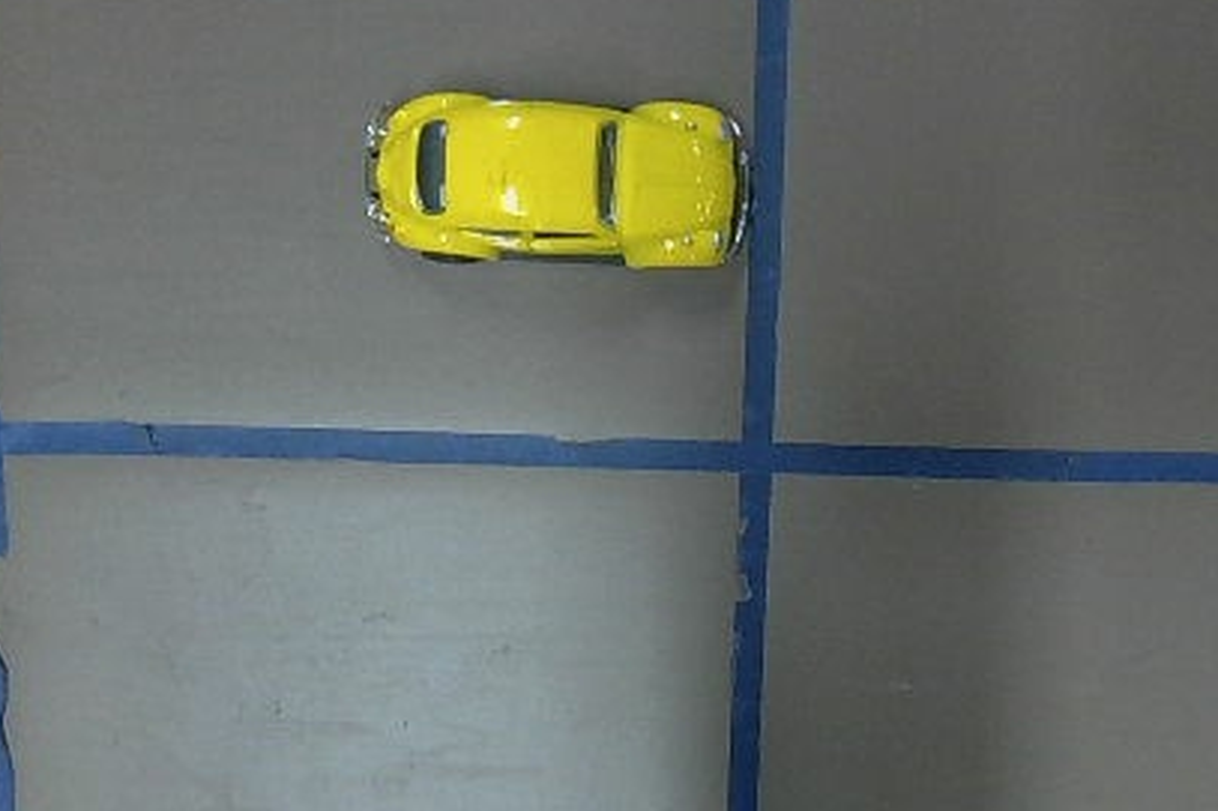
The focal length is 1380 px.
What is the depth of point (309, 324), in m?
0.432
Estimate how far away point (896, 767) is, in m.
0.462
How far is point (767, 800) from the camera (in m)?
0.462
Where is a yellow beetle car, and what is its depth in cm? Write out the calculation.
Position in the image: (477, 181)
Opposite edges: (366, 176), (746, 182)
Span in pixels = √((746 − 366)² + (182 − 176)²) = 380 px
Actual span ≈ 11.4 cm
Distance = focal length × actual span ÷ span in pixels = 1380 × 11.4 ÷ 380 = 41.4 cm
